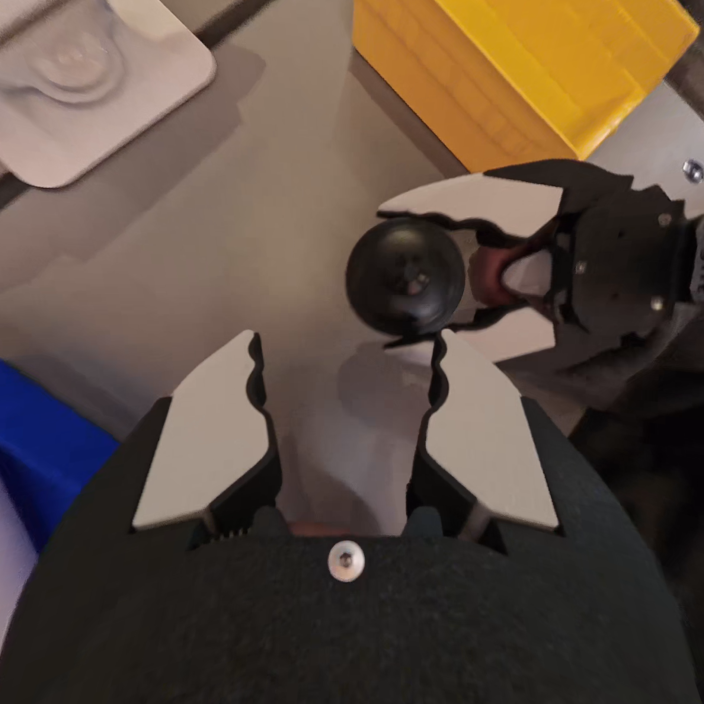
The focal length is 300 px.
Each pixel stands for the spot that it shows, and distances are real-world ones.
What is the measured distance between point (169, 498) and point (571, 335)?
0.622ft

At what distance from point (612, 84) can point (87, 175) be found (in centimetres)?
58.4

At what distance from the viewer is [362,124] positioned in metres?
0.343

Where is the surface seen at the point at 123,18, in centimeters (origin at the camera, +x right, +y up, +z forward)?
(-23.3, 34.0, 30.7)

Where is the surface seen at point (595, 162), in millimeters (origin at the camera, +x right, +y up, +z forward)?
(315, 245, 390)

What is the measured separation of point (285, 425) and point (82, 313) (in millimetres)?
214

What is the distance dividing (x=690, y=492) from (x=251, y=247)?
49.2 centimetres

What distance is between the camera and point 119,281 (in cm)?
28.5

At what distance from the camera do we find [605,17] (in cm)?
32.5

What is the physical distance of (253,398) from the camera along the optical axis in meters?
0.090

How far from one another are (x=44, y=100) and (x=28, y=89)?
0.017 metres

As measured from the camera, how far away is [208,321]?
294mm

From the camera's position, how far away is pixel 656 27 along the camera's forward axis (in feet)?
1.010

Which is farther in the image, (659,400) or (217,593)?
(659,400)

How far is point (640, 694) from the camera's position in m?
0.039

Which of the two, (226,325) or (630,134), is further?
(630,134)

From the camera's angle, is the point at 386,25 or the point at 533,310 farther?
the point at 386,25

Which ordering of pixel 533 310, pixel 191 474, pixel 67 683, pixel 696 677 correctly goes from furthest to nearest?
pixel 696 677
pixel 533 310
pixel 191 474
pixel 67 683

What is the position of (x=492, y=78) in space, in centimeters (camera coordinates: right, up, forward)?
(12.2, 23.7, 26.2)

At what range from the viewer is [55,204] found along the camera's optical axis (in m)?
0.283

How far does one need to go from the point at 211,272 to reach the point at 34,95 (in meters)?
0.232

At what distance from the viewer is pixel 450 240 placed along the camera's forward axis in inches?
6.34

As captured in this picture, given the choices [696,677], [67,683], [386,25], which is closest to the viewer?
[67,683]
